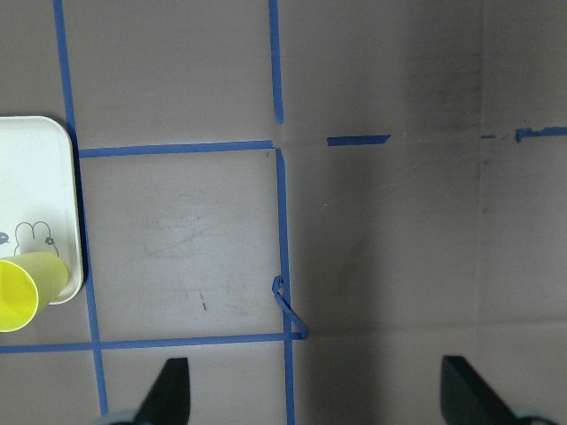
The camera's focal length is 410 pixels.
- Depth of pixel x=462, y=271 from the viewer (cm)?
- 51 cm
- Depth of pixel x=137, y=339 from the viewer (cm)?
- 52 cm
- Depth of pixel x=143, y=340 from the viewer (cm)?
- 52 cm
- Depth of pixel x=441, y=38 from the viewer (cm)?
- 47 cm
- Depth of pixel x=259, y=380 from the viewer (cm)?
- 53 cm
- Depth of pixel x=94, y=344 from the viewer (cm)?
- 51 cm
